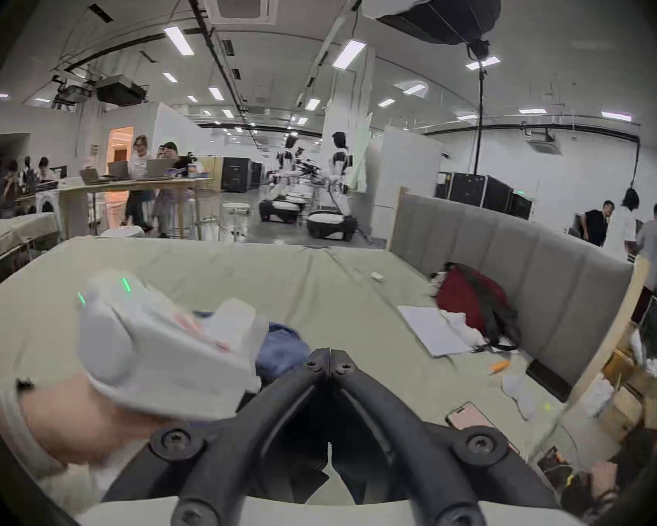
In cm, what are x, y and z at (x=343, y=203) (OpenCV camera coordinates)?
(21.4, -85.7, 309.8)

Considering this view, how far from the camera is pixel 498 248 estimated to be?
22.35 inches

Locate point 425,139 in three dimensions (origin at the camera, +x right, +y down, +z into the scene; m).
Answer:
(1.459, -1.856, 2.765)

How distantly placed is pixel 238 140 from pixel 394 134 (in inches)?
257.63

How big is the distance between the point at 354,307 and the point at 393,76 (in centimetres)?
781.0

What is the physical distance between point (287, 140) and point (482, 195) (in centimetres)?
360.8

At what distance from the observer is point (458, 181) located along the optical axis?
372.6 cm

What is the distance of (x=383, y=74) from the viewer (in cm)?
506.9

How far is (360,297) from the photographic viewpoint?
27.23 inches

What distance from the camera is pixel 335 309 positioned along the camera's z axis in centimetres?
61.3

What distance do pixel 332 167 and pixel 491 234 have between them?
8.391ft

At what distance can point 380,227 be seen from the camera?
10.694 ft

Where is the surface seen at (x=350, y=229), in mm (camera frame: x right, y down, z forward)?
(307, -470, 3056)

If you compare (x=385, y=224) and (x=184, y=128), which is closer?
(x=385, y=224)

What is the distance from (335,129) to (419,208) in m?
5.442

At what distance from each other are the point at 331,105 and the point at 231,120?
14.143ft

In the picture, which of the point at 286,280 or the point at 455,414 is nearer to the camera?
the point at 455,414

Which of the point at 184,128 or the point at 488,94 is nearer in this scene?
the point at 488,94

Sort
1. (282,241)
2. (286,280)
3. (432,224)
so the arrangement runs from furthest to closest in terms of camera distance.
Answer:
1. (282,241)
2. (432,224)
3. (286,280)

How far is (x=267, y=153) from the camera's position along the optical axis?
7.124 meters

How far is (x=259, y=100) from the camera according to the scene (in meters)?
6.402

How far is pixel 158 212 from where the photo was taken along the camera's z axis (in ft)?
6.494

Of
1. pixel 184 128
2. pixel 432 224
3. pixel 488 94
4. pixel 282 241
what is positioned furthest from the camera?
pixel 184 128
